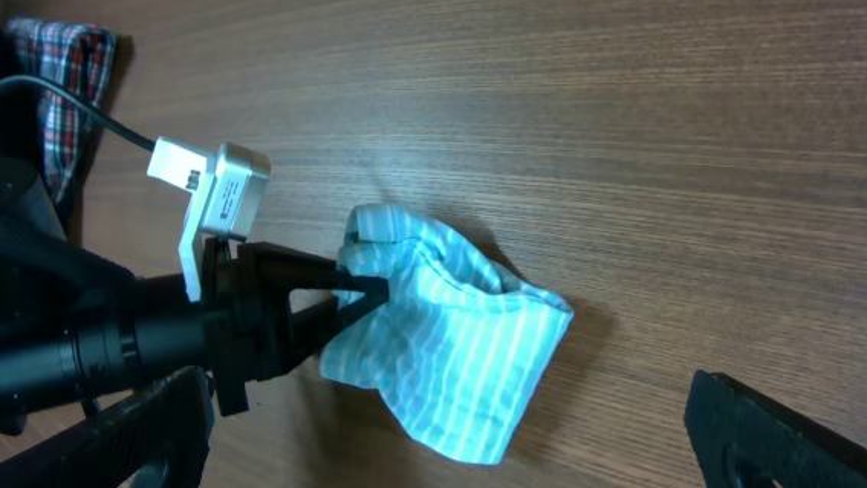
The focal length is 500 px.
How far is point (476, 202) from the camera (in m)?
0.31
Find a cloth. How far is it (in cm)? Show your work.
Location: (450, 349)
Endpoints: (389, 409), (472, 244)
Span in pixels = sqrt((472 - 389)^2 + (409 - 244)^2) = 185 px
Real span ≈ 10.6 cm
Distance from the camera = focal length * real span / span in pixels = 500 * 10.6 / 185 = 28.6 cm
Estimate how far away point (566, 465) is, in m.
0.26
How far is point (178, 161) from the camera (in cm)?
23.6
